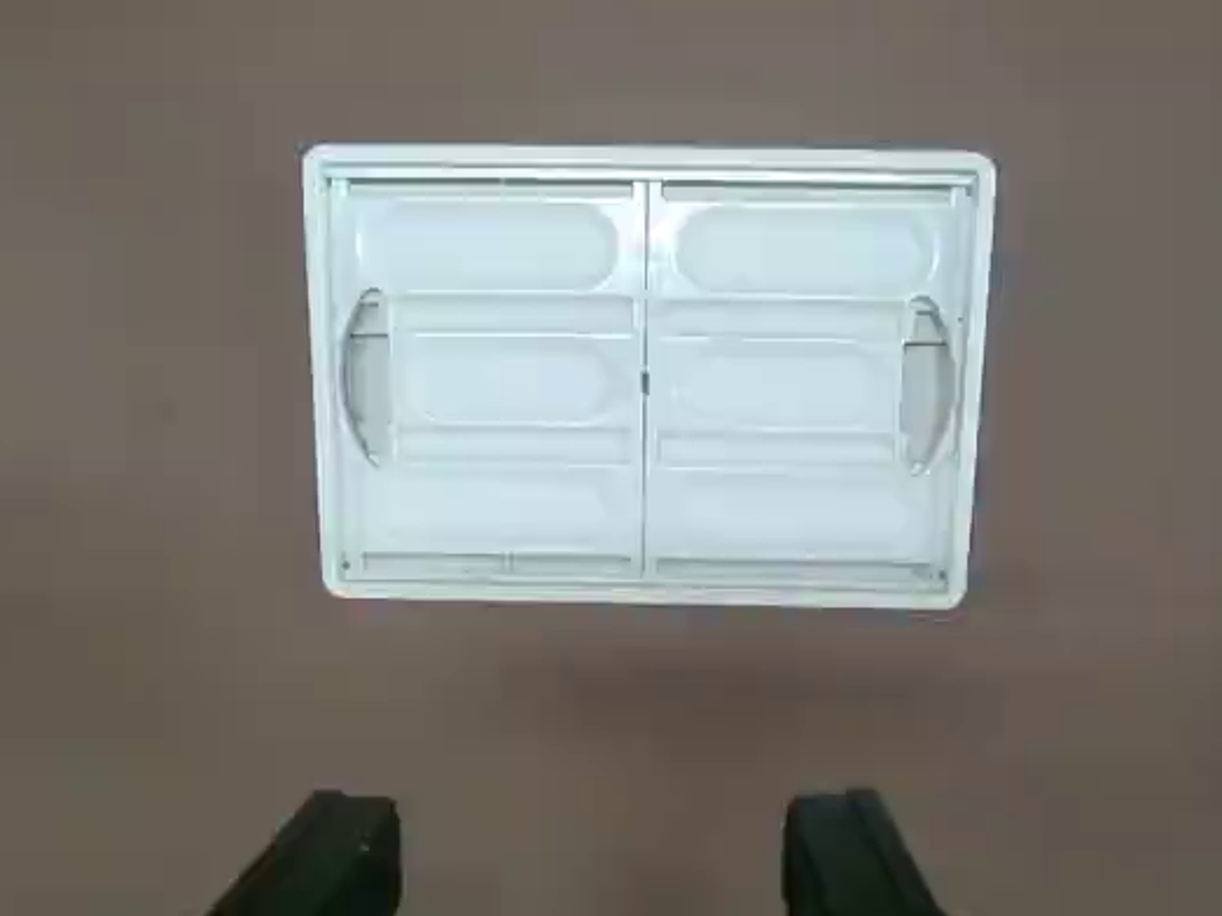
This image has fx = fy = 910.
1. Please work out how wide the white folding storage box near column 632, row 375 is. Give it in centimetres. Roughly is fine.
28 centimetres.
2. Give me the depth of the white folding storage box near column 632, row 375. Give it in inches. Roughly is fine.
23 inches.
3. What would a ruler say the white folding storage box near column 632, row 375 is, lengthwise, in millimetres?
419 millimetres.
